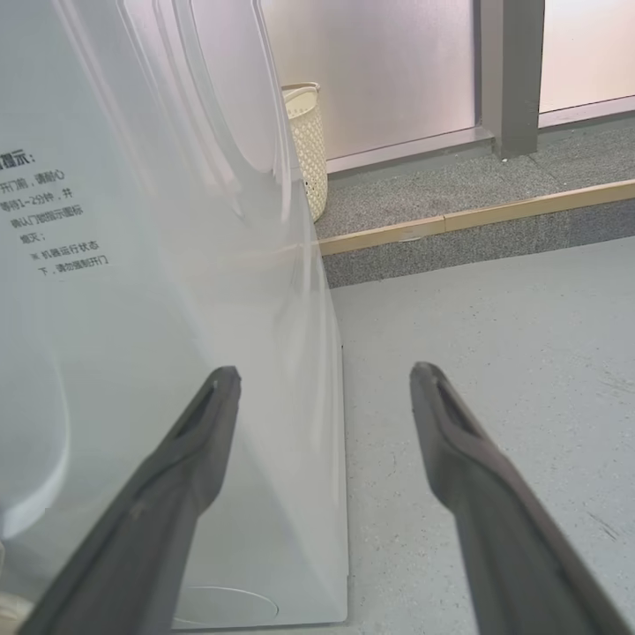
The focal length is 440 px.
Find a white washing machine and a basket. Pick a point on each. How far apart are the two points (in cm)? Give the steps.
White washing machine: pixel (31, 164), depth ≈ 14.9 cm
Basket: pixel (302, 93), depth ≈ 78.8 cm
Gap across the image ≈ 35.9 cm
Depth gap = 78.8 - 14.9 = 63.9 cm
Straight-line distance = sqrt(gap across the image^2 + depth gap^2) = sqrt(35.9^2 + 63.9^2) = 73.3 cm
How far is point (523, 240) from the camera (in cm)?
88.2
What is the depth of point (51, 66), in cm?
13.2
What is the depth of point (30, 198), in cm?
15.6
